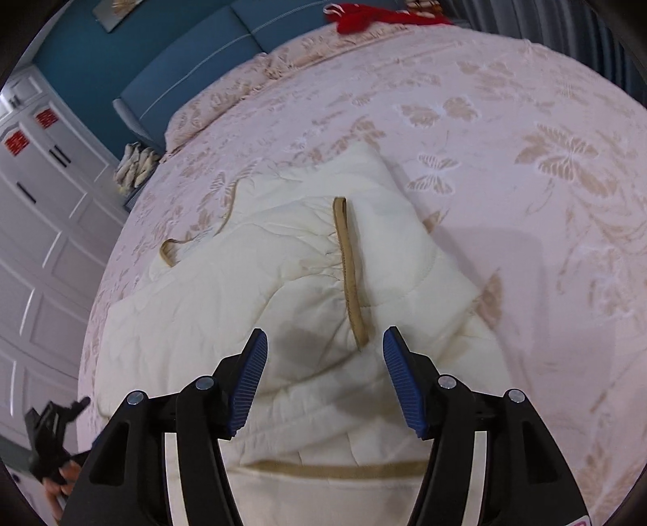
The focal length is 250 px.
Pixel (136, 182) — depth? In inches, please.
50.6in
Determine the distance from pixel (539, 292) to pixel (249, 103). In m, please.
1.057m
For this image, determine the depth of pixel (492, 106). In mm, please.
248mm
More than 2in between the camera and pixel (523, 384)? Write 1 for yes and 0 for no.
1
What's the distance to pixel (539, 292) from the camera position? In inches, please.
5.1in
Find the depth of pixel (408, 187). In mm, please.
232mm
